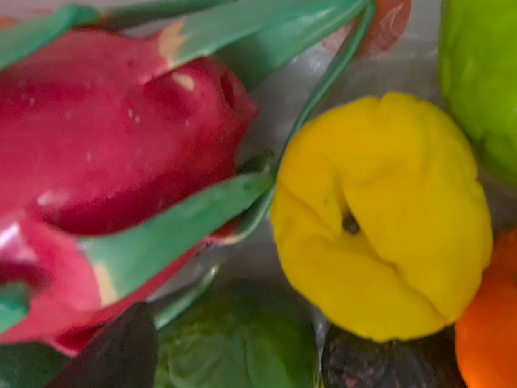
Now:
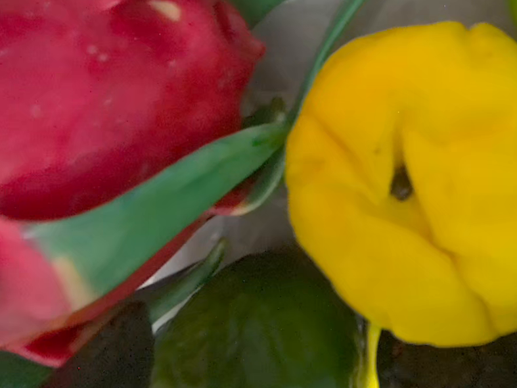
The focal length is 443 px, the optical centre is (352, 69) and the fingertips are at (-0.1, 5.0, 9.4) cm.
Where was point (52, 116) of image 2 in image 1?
[99, 161]
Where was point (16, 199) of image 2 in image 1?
[72, 220]
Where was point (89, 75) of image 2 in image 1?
[127, 131]
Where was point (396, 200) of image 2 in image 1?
[348, 234]
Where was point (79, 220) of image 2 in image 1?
[113, 238]
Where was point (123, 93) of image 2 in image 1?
[150, 145]
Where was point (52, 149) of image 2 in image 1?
[97, 185]
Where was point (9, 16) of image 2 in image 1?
[75, 87]
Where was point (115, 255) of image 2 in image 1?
[136, 267]
